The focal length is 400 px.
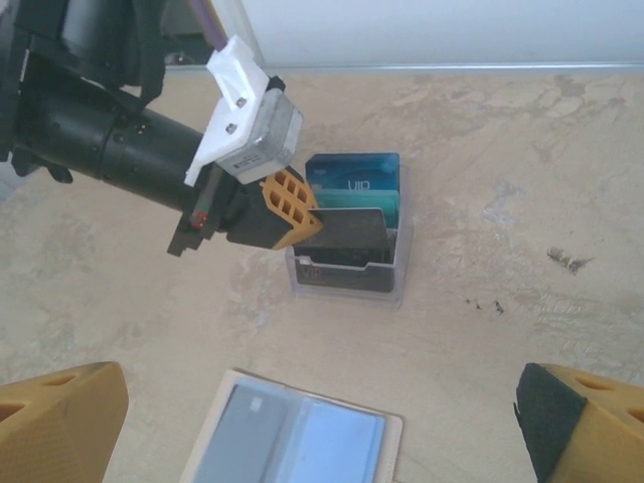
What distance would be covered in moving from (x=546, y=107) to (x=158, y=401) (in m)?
0.518

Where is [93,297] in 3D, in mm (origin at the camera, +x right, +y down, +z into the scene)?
(-267, 69, 464)

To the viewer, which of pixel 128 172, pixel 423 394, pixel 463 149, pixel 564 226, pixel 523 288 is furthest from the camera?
pixel 463 149

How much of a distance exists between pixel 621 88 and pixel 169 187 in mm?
493

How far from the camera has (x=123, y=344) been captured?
414 millimetres

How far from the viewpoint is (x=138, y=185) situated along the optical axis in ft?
0.831

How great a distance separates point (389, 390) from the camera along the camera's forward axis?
0.318 metres

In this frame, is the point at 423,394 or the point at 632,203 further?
the point at 632,203

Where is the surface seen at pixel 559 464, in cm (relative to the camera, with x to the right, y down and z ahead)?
(4.8, 4.5, 7.9)

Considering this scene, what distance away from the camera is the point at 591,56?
1.770 feet

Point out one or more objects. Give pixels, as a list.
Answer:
- clear holder (347,282)

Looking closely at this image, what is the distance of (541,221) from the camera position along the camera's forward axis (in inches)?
14.57

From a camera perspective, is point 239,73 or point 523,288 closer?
point 239,73

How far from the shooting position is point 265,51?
75.4cm

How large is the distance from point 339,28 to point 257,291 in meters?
0.479

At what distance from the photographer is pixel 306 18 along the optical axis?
0.661 m

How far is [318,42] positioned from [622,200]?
0.531 metres

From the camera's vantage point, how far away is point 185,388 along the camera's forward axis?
0.366 meters
